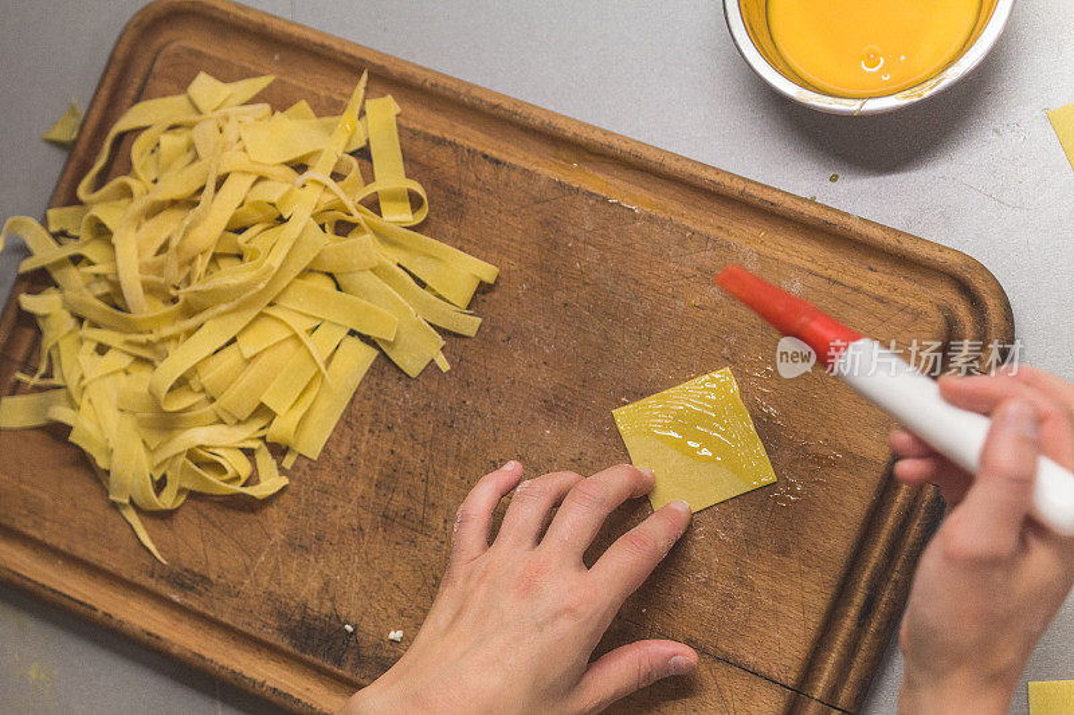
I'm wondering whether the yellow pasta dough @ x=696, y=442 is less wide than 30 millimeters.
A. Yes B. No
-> B.
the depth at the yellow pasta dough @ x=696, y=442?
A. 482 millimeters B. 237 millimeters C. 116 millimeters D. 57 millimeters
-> A.
